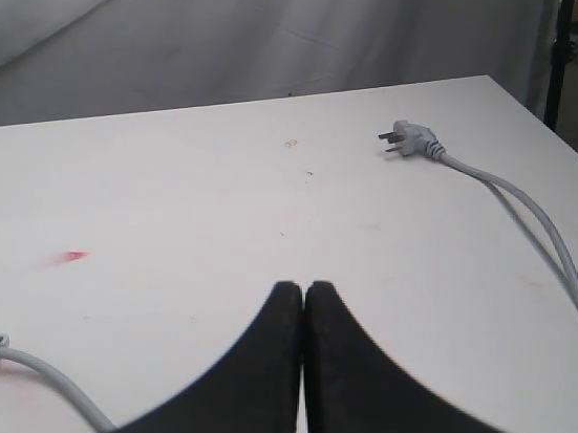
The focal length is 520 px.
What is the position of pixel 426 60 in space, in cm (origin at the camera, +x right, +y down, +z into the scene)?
(25.4, -28.9, 94.9)

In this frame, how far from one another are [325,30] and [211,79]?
22.2cm

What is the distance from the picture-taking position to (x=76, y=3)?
0.831 m

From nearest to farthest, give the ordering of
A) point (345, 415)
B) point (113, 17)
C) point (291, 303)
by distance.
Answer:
1. point (345, 415)
2. point (291, 303)
3. point (113, 17)

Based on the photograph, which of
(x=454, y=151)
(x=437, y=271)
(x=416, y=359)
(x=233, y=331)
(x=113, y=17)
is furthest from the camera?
(x=113, y=17)

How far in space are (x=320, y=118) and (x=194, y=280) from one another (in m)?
0.291

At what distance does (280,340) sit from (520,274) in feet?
1.096

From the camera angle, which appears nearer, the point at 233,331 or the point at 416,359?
the point at 416,359

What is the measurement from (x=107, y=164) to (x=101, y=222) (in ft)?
0.367

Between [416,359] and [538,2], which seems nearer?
[416,359]

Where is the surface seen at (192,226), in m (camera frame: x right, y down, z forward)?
(-0.084, 0.009, 0.451)

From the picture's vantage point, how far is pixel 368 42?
920 mm

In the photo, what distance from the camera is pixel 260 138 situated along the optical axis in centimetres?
58.1

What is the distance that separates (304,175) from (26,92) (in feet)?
2.092

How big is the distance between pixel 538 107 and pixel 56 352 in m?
0.992

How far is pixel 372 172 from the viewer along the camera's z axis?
0.502 meters

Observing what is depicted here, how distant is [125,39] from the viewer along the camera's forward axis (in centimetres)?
87.4

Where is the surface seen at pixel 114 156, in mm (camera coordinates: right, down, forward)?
(-191, -66, 570)

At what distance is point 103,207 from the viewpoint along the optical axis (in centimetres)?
48.9

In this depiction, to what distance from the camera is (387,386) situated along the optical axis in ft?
0.241

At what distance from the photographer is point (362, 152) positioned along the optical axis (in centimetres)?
53.6

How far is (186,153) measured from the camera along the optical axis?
1.851 ft

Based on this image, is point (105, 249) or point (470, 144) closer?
point (105, 249)
